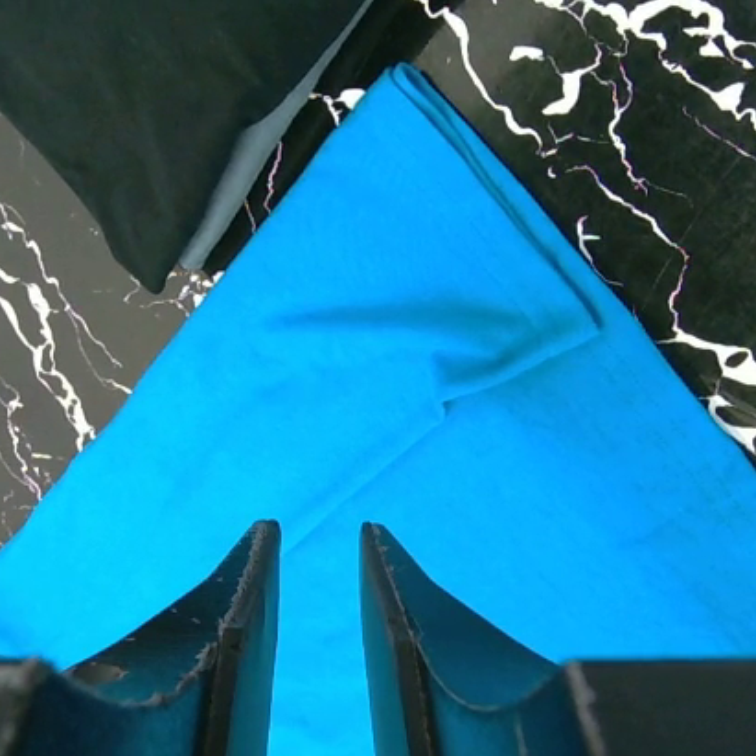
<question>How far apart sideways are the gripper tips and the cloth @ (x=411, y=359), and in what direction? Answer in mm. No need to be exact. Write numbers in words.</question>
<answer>Thirty-seven millimetres to the right</answer>
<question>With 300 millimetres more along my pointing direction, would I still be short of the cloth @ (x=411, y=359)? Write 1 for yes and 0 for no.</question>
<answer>0</answer>
